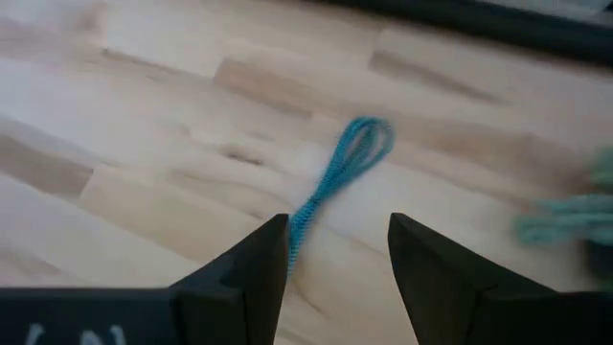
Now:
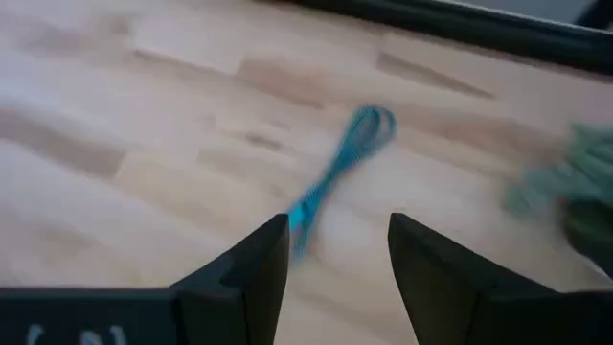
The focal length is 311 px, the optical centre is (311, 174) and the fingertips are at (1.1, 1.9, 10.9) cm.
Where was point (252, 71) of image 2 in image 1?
[233, 74]
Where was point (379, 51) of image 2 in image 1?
[375, 48]
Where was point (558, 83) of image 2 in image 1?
[578, 87]
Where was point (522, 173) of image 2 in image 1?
[533, 197]
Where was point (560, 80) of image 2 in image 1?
[580, 83]
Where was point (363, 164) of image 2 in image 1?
[355, 182]
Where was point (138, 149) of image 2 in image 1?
[105, 163]
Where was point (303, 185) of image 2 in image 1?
[288, 207]
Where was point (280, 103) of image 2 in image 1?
[263, 112]
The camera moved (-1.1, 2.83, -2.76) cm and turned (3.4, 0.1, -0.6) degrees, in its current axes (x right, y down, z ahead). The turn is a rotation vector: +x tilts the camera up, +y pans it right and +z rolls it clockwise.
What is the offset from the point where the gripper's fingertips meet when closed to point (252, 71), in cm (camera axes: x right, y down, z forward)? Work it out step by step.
Same point in image 1: (233, 74)
Lens distortion: small
Corrected for the turn = (233, 74) rotated by (-3.4, -0.1, 0.6) degrees = (235, 93)
Shift in y = 93 − 71 = 22 px
Pixels from centre = 93 − 174 = -81 px
Depth = (focal length × move down − pixels from centre × move ahead) / shift = (311 × 2.83 − (-81) × (-2.76)) / 22 = (880.13 − 223.56) / 22 = 656.57 / 22 = 29.8 cm
Right of the camera = (x − centre x) × depth / focal length = (252 − 311) × 29.8 / 311 = -5.7 cm
Down from the camera = (y − centre y) × depth / focal length = (71 − 174) × 29.8 / 311 = -9.9 cm
Offset = (right, down, depth) − fingertips = (-5.7, -9.9, 29.8) − (1.1, 1.9, 10.9) = (-6.8, -11.8, 18.9) cm
Is that point where the fingertips would close? no
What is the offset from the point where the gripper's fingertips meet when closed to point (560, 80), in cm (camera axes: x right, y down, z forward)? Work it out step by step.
Same point in image 1: (580, 83)
Lens distortion: small
Corrected for the turn = (580, 83) rotated by (-3.4, -0.1, 0.6) degrees = (576, 106)
Shift in y = 106 − 80 = 26 px
Pixels from centre = 106 − 174 = -68 px
Depth = (focal length × move down − pixels from centre × move ahead) / shift = (311 × 2.83 − (-68) × (-2.76)) / 26 = (880.13 − 187.68) / 26 = 692.45 / 26 = 26.6 cm
Right of the camera ≈ 21.6 cm
Down from the camera ≈ -8.1 cm
Offset = (right, down, depth) − fingertips = (21.6, -8.1, 26.6) − (1.1, 1.9, 10.9) = (20.5, -10.0, 15.7) cm
Is that point where the fingertips would close? no
